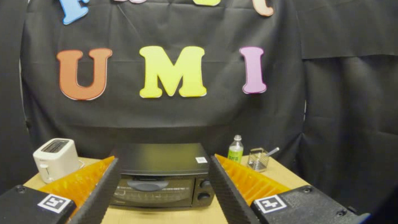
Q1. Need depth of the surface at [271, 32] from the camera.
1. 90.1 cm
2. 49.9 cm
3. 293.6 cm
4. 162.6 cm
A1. 1

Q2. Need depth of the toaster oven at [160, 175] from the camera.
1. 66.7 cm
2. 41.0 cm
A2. 2

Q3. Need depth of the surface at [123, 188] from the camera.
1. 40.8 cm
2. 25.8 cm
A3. 1

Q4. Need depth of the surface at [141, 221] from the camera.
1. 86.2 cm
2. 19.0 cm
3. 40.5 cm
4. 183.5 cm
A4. 3

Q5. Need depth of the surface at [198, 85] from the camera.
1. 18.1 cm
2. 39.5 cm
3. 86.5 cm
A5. 3

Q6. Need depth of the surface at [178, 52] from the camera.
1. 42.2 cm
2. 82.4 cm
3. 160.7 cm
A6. 2

